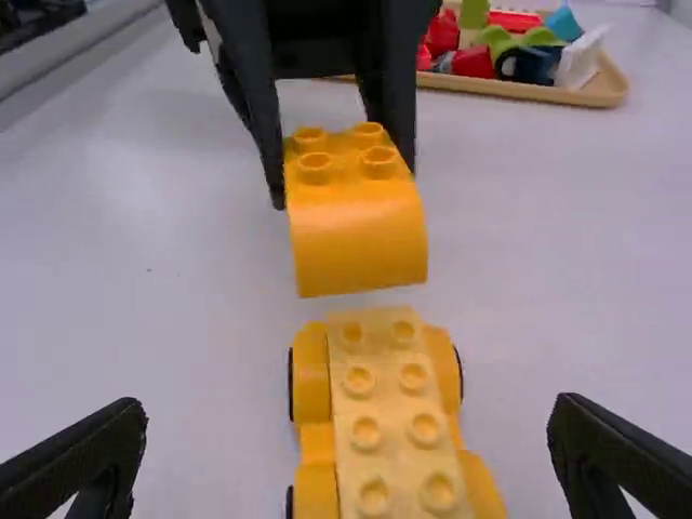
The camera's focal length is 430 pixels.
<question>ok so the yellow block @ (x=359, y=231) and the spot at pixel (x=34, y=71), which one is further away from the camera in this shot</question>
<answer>spot at pixel (x=34, y=71)</answer>
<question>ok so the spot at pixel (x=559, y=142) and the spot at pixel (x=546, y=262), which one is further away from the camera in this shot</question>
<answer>spot at pixel (x=559, y=142)</answer>
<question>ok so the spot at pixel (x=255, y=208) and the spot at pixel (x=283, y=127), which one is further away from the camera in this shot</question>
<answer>spot at pixel (x=283, y=127)</answer>
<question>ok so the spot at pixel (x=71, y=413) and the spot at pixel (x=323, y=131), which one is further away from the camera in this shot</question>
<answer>spot at pixel (x=71, y=413)</answer>
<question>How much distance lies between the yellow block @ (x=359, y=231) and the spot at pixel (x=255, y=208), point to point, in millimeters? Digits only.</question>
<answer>164</answer>
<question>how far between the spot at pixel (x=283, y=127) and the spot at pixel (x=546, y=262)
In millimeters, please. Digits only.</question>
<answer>209</answer>
